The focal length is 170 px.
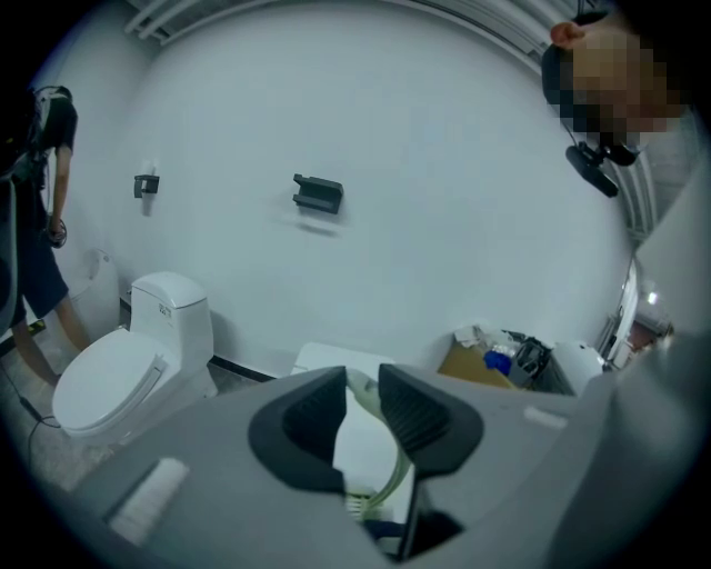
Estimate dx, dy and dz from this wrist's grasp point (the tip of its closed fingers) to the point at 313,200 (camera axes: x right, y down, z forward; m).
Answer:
(-0.165, -0.349, 0.433)

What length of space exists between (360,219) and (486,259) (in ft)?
1.972

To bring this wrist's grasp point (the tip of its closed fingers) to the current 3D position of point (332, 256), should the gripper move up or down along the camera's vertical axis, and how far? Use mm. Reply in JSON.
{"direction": "up", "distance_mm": 170}

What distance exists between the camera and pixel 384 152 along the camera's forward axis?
54.9cm

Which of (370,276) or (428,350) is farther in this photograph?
(428,350)

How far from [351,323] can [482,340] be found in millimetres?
634

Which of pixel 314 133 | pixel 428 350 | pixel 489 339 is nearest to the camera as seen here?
pixel 314 133

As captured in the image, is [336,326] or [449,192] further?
[336,326]

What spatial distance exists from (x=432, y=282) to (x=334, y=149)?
0.687 m

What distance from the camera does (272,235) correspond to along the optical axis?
25.59 inches

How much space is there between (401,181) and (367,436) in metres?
0.857

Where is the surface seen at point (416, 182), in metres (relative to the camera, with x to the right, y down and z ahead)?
(0.227, -0.402, 0.583)

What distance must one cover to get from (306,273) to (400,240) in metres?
0.419

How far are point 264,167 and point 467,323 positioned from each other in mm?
1193

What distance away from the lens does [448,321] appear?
75.9 cm

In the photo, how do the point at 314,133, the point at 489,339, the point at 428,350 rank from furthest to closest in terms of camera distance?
the point at 428,350 > the point at 489,339 > the point at 314,133

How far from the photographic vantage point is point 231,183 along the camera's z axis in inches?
22.69

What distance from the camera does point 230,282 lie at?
0.711m

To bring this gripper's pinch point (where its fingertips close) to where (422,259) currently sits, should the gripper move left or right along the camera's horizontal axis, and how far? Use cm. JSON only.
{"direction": "right", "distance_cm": 26.3}

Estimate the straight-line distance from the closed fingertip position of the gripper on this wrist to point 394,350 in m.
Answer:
0.777

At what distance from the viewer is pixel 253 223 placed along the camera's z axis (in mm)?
634

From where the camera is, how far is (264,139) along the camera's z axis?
52.1 cm

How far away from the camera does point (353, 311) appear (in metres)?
0.746

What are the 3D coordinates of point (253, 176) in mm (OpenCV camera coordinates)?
(-445, -462, 572)

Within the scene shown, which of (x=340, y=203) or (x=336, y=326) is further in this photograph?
(x=336, y=326)

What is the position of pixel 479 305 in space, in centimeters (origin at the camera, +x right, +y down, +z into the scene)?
(60.6, 10.4, 73.0)

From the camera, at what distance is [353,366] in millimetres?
605
